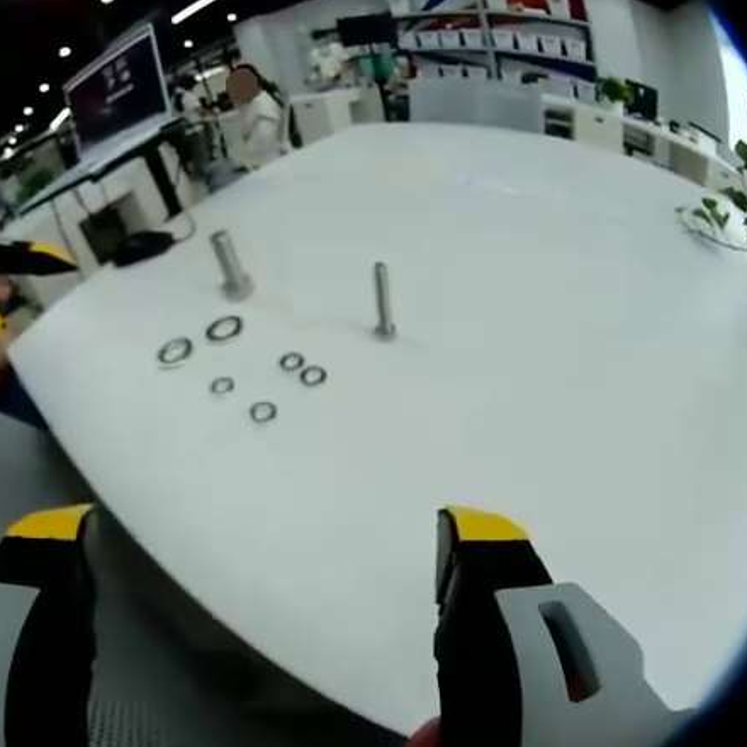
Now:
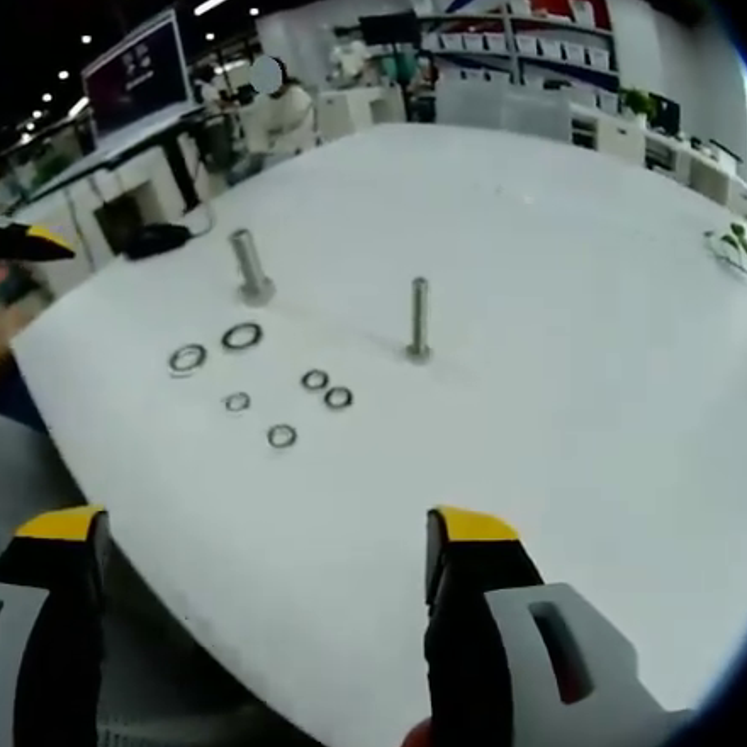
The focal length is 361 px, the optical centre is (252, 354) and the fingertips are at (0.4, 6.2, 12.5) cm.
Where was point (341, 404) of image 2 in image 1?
[316, 381]
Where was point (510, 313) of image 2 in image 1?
[474, 293]
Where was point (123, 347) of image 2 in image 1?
[114, 346]
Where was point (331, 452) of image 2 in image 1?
[309, 426]
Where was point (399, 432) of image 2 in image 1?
[370, 403]
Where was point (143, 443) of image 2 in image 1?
[137, 430]
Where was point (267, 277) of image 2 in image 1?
[246, 274]
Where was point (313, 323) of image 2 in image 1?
[290, 312]
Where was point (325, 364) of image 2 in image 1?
[300, 346]
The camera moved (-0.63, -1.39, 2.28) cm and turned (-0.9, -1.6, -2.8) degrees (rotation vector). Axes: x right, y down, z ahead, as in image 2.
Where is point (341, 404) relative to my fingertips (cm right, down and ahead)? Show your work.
Match in image 1: (316, 381)
Lens distortion: small
Corrected for the turn = (316, 381) rotated by (0.9, 1.6, 2.8) degrees = (325, 379)
Disparity in y = 379 − 404 = -25 px
Pixels from centre = 379 − 354 = 25 px
Depth = (focal length × move down − pixels from centre × move ahead) ÷ disparity = (361 × (-1.39) − 25 × 2.28) ÷ (-25) = (-501.79 − 57) ÷ (-25) = -558.79 ÷ (-25) = 22.4 cm
Right of the camera ≈ 5.7 cm
Down from the camera ≈ 3.1 cm
Offset = (right, down, depth) − fingertips = (5.7, 3.1, 22.4) − (0.4, 6.2, 12.5) = (5.3, -3.1, 9.9) cm
Between the fingers? no
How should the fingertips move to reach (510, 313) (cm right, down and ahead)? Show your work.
Match in image 1: (474, 293)
Lens distortion: too large to triangulate
Depth ≈ 23.1 cm
Right of the camera ≈ 20.4 cm
Down from the camera ≈ -3.3 cm
Offset = (right, down, depth) − fingertips = (20.4, -3.3, 23.1) − (0.4, 6.2, 12.5) = (20.0, -9.5, 10.6) cm
Between the fingers? no
